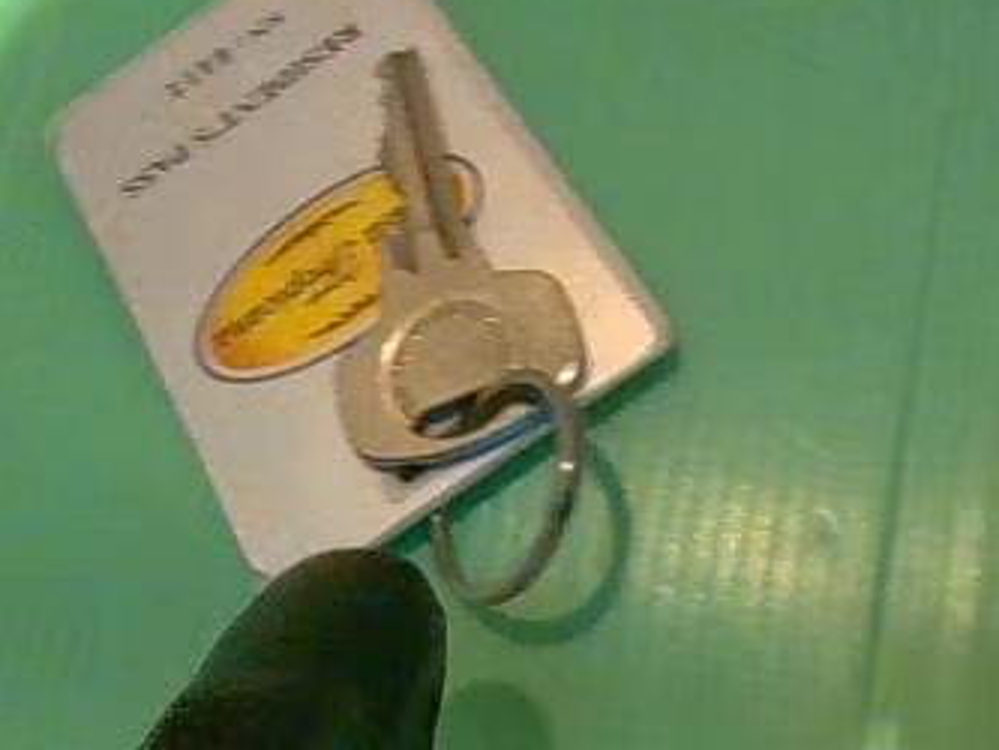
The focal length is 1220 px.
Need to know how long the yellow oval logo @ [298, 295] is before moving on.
Around 1.1 in
